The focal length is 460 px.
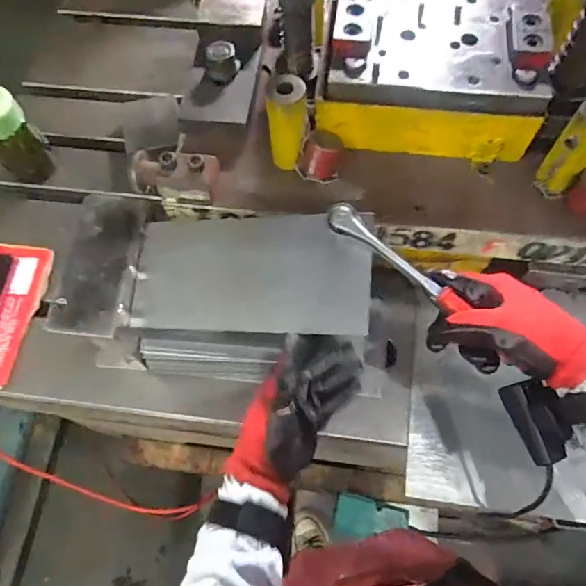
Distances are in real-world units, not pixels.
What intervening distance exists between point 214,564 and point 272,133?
41.4 cm

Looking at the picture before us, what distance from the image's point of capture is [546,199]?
514mm

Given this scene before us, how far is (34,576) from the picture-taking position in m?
1.35

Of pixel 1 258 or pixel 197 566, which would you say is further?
pixel 1 258

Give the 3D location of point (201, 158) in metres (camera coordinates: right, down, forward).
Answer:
(-0.096, -0.142, 0.497)

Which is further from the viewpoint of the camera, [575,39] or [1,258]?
[1,258]

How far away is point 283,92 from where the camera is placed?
0.46m

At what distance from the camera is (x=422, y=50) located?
49.8 cm

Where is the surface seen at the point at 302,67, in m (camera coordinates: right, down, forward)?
(0.011, -0.263, 0.550)

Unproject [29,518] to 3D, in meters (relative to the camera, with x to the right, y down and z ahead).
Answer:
(-0.780, 0.668, 1.339)

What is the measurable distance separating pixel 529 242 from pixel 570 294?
0.12 metres

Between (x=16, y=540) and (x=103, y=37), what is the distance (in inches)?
52.30

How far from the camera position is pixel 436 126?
0.52 m

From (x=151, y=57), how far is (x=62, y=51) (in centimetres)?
17.1

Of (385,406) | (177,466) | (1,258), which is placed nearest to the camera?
(385,406)

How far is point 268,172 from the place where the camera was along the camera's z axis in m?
0.55

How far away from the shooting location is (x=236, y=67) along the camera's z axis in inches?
22.82

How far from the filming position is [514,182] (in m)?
0.52

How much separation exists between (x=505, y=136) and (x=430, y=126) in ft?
0.27

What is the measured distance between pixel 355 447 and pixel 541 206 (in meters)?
0.35

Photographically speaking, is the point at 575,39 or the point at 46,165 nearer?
the point at 575,39

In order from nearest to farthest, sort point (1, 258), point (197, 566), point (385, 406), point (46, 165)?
point (197, 566) < point (385, 406) < point (1, 258) < point (46, 165)

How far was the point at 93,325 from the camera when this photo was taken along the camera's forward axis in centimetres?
46.8
